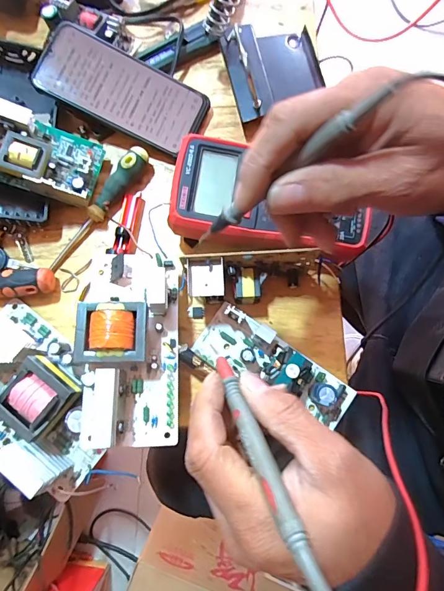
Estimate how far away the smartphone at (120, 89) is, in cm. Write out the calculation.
Opposite edges: (43, 50), (198, 132)
Real size across the view ≈ 17.9 cm
Apparent size = √((198 − 43)² + (132 − 50)²) = 175 px
Focal length ≈ 370 px
Distance from the camera = focal length × real size / apparent size = 370 × 17.9 / 175 = 37.8 cm
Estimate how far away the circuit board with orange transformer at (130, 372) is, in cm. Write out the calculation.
Opposite edges: (125, 256), (125, 445)
Real size across the view ≈ 15.7 cm
Apparent size = 445 − 256 = 189 px
Distance from the camera = focal length × real size / apparent size = 370 × 15.7 / 189 = 30.7 cm
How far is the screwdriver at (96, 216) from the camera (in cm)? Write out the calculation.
Opposite edges: (139, 146), (55, 272)
Real size across the view ≈ 15.1 cm
Apparent size = √((139 − 55)² + (272 − 146)²) = 151 px
Distance from the camera = focal length × real size / apparent size = 370 × 15.1 / 151 = 37.0 cm
